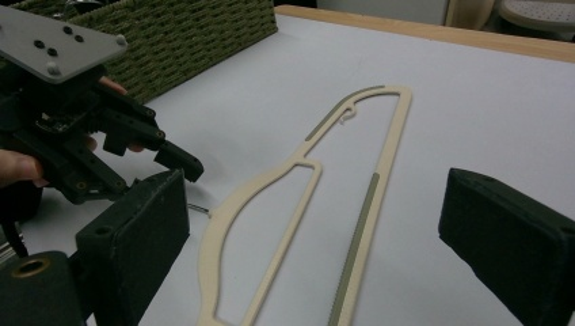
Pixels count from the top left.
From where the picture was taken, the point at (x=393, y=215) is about 21.6 cm away.
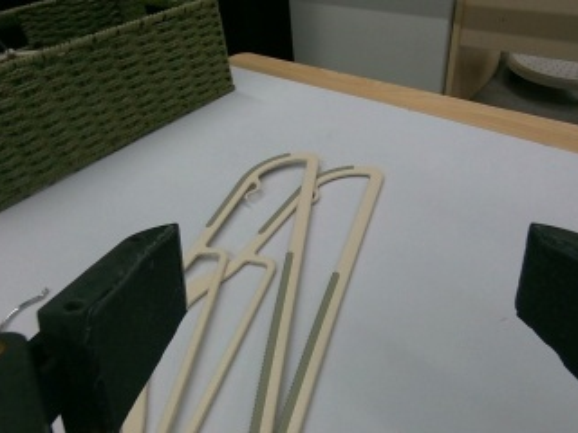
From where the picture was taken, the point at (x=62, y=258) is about 33.8 cm away.
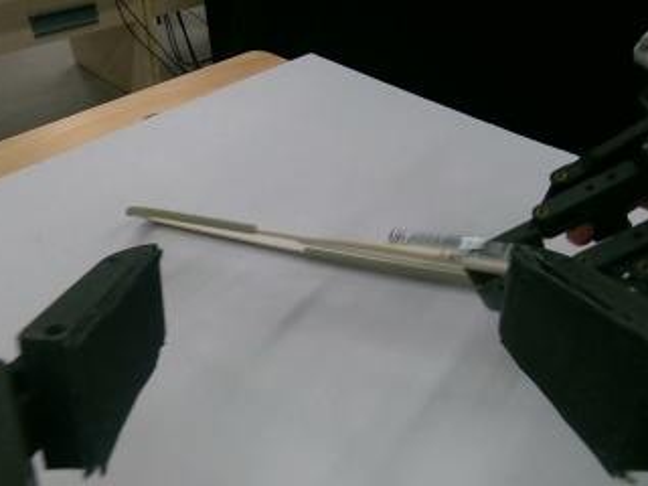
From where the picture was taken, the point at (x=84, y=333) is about 6.3 cm away.
